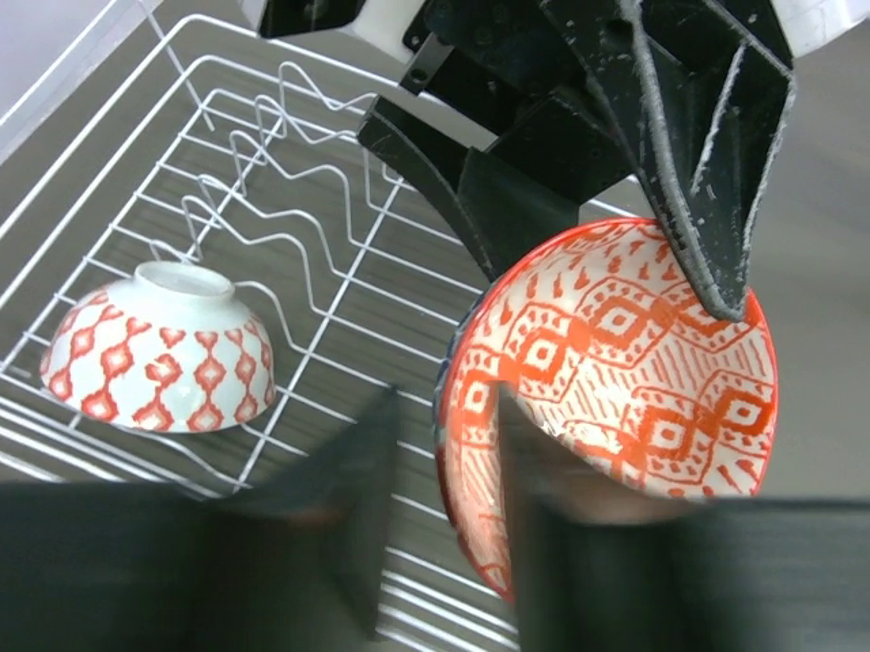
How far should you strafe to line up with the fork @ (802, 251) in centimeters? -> I don't see a fork.
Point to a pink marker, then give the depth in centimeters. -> I don't see the pink marker anywhere in the frame.
Give a pixel on a red-and-white diamond-patterned ceramic bowl, and its distance along the optical axis in centimeters. -> (157, 353), 24.6cm
